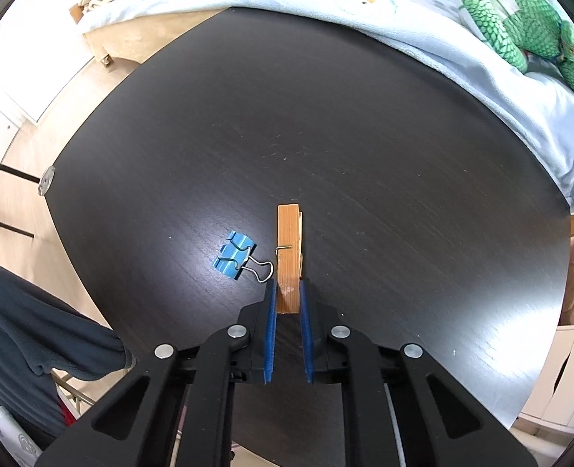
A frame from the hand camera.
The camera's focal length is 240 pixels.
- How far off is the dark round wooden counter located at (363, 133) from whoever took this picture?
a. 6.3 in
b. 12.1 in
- a.
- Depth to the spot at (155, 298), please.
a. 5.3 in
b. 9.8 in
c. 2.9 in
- a.
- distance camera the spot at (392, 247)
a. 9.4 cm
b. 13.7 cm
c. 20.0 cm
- b.
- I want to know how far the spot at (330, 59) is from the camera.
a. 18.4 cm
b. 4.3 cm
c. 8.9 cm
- a.
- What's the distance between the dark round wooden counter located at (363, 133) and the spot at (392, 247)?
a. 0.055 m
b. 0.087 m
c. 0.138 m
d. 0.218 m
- b.
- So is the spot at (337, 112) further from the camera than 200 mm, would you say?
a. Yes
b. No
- b.
